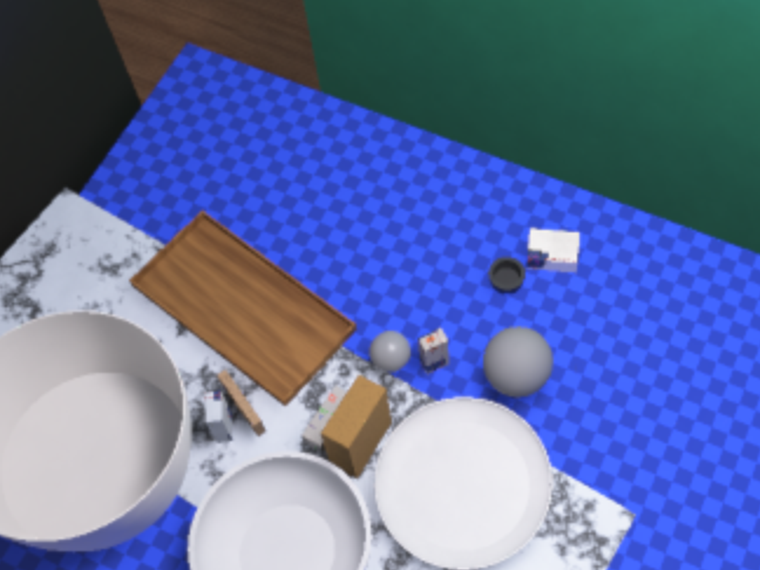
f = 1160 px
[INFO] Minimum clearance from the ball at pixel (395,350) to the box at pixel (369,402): 0.037 metres
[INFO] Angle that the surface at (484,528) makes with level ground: 0°
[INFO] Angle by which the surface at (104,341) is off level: 80°
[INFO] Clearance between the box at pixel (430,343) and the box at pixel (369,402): 0.060 metres
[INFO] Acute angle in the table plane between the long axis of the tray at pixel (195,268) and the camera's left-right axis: 40°
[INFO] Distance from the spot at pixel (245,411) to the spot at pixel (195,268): 0.182 metres
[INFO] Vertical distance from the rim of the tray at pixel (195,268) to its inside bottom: 0.011 metres
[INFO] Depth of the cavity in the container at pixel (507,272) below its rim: 0.013 metres
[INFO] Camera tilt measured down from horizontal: 62°
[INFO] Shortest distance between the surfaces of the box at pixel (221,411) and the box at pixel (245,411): 0.007 metres
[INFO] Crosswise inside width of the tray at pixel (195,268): 0.099 metres
